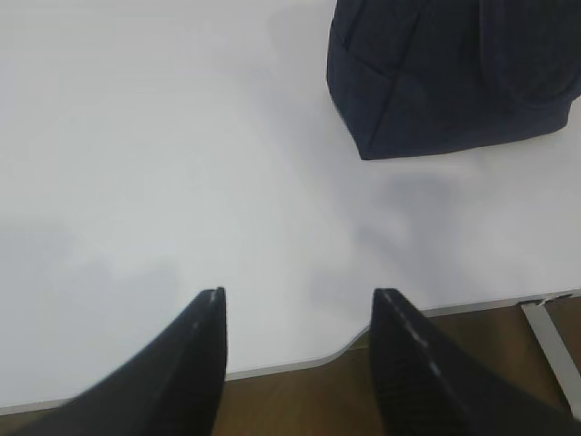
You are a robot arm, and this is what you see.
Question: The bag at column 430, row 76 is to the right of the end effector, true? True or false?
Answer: true

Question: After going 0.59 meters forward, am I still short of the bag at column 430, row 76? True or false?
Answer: false

